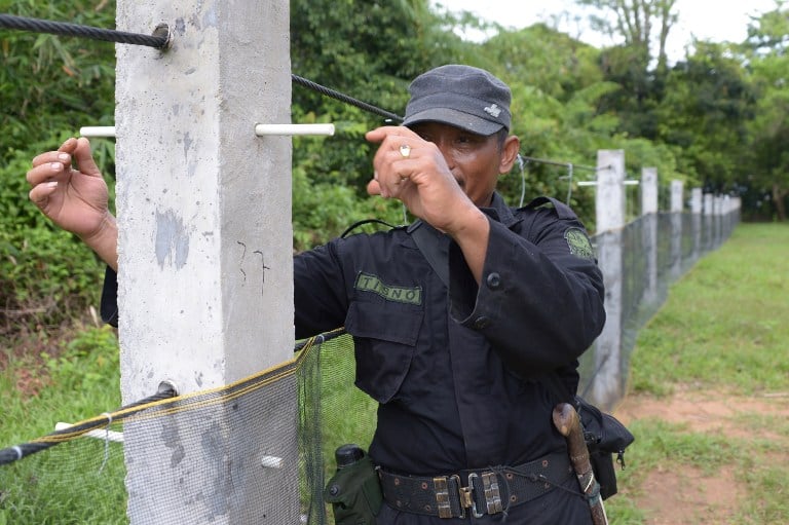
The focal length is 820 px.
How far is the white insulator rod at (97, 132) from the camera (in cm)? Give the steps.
Edge pixels: (79, 131), (115, 131)
True span ≈ 7.2 cm
Span in the image = 115 − 79 = 36 px
Distance from the camera = focal length × true span ÷ span in the image = 820 × 7.2 ÷ 36 = 164.0 cm
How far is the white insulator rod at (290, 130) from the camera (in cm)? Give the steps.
Edge pixels: (254, 129), (335, 129)
True span ≈ 14.1 cm
Span in the image = 335 − 254 = 81 px
Distance from the camera = focal length × true span ÷ span in the image = 820 × 14.1 ÷ 81 = 142.7 cm
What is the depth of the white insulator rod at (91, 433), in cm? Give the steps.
Edge pixels: (55, 424), (124, 438)
True span ≈ 11.1 cm
Span in the image = √((124 − 55)² + (438 − 424)²) = 70 px
Distance from the camera = focal length × true span ÷ span in the image = 820 × 11.1 ÷ 70 = 130.0 cm
